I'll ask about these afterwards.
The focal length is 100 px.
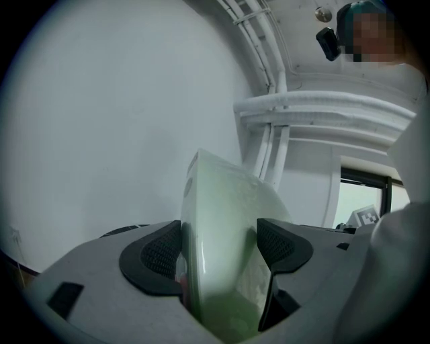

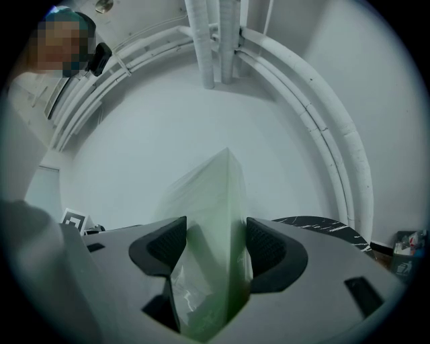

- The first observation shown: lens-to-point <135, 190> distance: 18.7in
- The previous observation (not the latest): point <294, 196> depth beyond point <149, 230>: 30.8in
